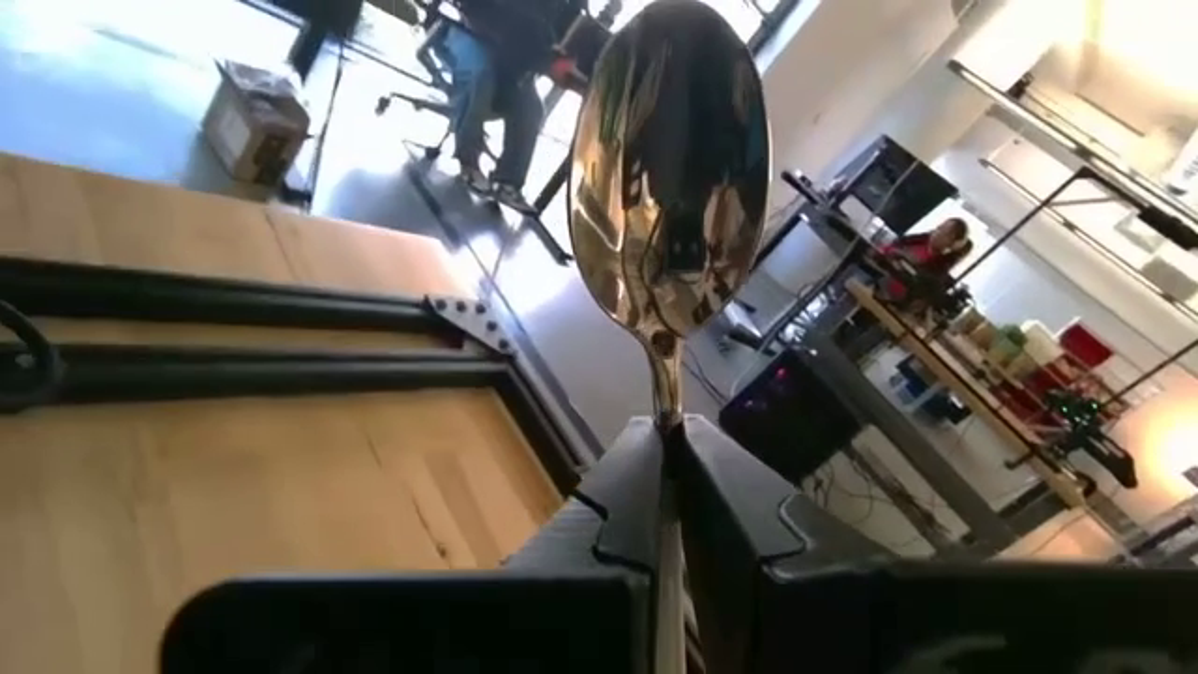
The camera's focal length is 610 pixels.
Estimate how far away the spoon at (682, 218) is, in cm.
10.7
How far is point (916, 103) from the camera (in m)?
5.06
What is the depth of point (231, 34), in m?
2.62
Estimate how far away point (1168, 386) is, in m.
4.28
